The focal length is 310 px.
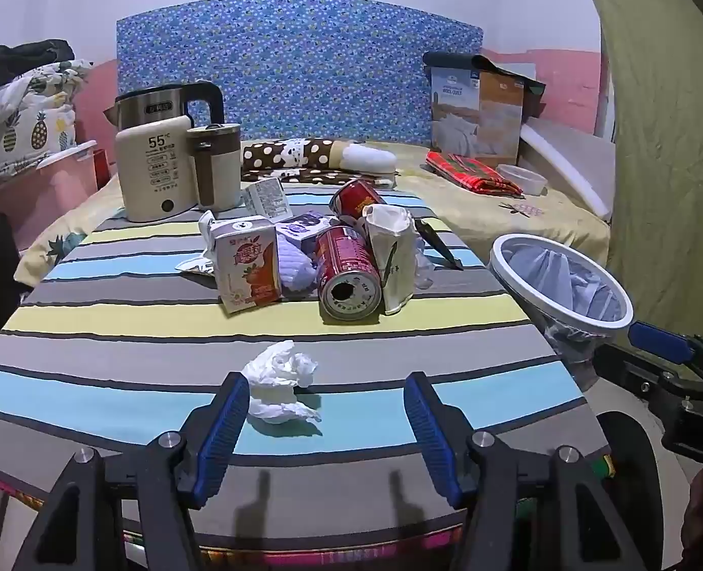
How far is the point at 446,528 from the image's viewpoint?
121mm

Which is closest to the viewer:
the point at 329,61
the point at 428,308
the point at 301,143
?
the point at 428,308

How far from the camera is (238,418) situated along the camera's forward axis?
9.5 cm

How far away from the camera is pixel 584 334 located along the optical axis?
0.914 ft

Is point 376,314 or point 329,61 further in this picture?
point 329,61

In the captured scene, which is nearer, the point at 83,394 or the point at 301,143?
the point at 83,394

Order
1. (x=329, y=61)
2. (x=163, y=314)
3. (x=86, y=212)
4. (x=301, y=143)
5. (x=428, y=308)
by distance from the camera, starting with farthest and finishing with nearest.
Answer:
(x=329, y=61) > (x=301, y=143) > (x=86, y=212) > (x=428, y=308) > (x=163, y=314)

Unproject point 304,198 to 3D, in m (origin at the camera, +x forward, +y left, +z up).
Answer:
(0.514, 0.079, 0.148)

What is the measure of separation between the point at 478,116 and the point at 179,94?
118.8 cm

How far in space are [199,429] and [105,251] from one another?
39.7cm

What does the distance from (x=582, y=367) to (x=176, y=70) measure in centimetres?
176.4

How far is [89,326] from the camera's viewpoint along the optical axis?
21.2 cm

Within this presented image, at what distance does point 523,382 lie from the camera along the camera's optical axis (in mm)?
212

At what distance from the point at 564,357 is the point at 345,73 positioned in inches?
60.00

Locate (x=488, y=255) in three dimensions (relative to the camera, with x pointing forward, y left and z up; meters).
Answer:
(0.765, -0.360, 0.080)

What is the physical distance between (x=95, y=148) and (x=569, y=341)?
1905 millimetres

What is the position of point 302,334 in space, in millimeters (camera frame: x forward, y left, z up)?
(242, 39, -38)

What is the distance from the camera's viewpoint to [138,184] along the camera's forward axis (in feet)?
1.25

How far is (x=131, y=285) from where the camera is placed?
0.27 metres

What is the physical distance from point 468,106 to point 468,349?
51.90 inches

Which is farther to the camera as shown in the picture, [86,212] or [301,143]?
[301,143]

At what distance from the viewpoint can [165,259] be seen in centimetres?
32.0

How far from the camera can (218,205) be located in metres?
0.45
